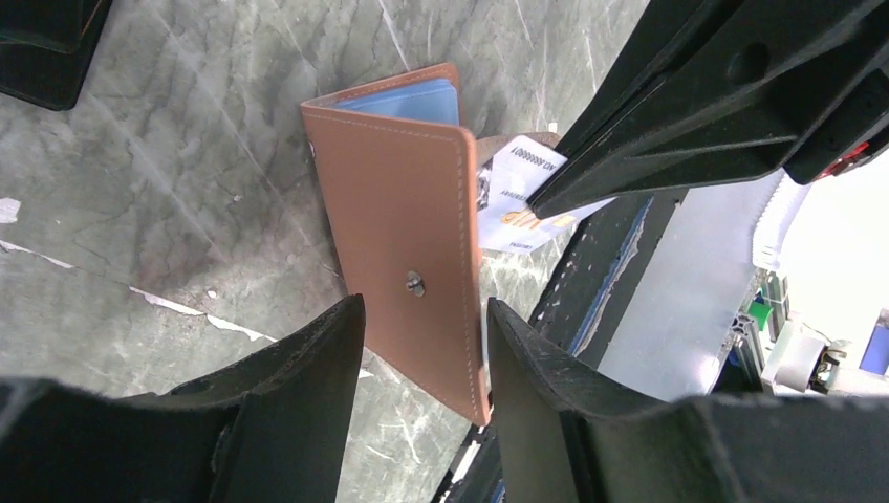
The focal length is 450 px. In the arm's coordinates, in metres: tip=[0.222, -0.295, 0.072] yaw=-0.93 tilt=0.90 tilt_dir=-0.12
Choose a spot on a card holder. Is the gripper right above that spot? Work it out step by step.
Card holder: at (396, 165)
Going straight down, the gripper lands at: (424, 307)
Error right in the image ≈ -0.010 m
Error up in the image ≈ 0.046 m
Image right, in the arm's axes = (cos(yaw), sin(yaw)) = (cos(-0.93), sin(-0.93)) = (0.598, -0.802)
Image up, in the arm's axes = (-sin(yaw), cos(yaw)) = (0.802, 0.598)
Move = error right × image right + error up × image up = -0.010 × (0.598, -0.802) + 0.046 × (0.802, 0.598) = (0.031, 0.036) m
New position = tip + move = (0.222, -0.295) + (0.031, 0.036) = (0.253, -0.259) m
Distance to move = √(0.031² + 0.036²) = 0.048 m
Lined up (within 0.02 m)? 0.048 ≥ 0.02, so no
